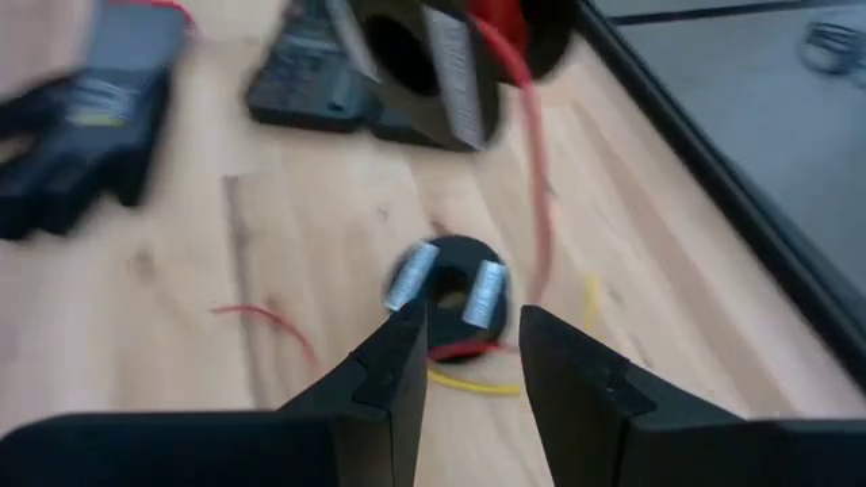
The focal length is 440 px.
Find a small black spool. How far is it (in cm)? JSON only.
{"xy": [452, 269], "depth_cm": 24.8}
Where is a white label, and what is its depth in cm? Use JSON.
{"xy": [449, 31], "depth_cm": 10.3}
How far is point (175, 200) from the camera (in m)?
0.295
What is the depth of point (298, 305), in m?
0.267
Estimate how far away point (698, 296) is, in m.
0.302
